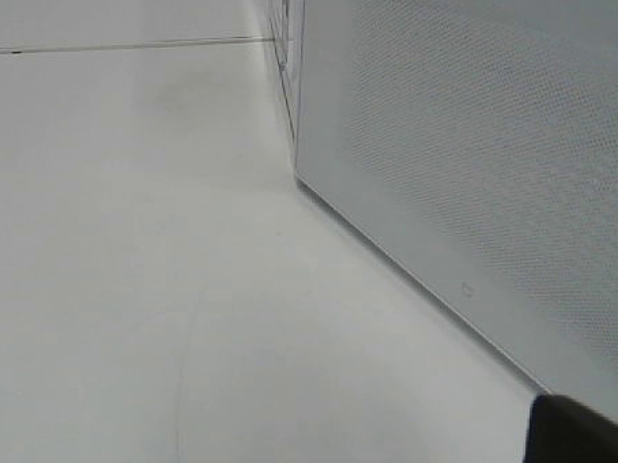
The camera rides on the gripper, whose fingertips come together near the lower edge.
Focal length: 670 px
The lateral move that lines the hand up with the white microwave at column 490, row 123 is 13.1 cm to the right.
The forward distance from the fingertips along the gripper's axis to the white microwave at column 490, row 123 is 26.1 cm.
